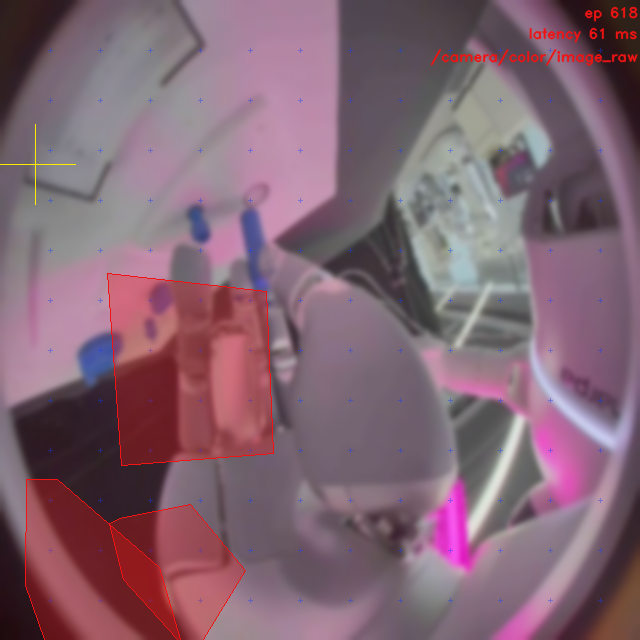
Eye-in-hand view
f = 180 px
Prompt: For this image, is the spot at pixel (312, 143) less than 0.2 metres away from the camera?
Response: yes

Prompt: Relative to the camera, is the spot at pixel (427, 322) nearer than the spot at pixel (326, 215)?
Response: no

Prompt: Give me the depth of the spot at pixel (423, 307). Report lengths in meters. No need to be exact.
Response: 1.44

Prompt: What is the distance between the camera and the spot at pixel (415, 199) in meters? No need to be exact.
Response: 2.76

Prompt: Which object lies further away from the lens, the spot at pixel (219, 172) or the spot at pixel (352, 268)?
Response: spot at pixel (352, 268)

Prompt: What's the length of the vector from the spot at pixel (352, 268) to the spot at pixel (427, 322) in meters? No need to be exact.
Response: 1.19

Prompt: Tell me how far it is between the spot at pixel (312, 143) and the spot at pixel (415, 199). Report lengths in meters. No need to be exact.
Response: 3.65

